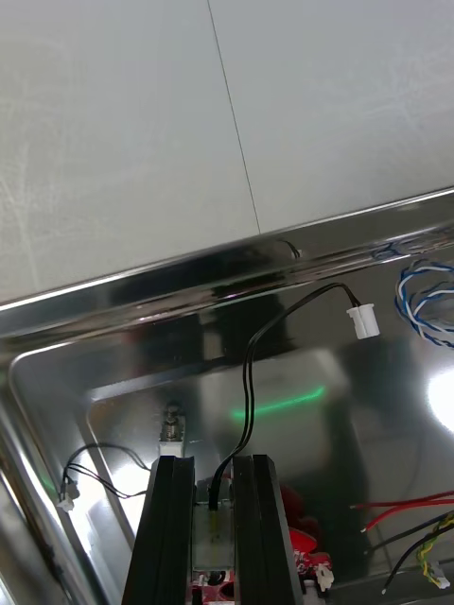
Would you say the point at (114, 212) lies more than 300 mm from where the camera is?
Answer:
no
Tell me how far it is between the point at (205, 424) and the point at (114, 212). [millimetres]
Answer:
about 104 mm
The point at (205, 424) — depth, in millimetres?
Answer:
about 175 mm
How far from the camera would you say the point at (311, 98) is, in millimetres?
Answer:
about 141 mm
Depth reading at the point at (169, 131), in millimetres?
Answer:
about 143 mm
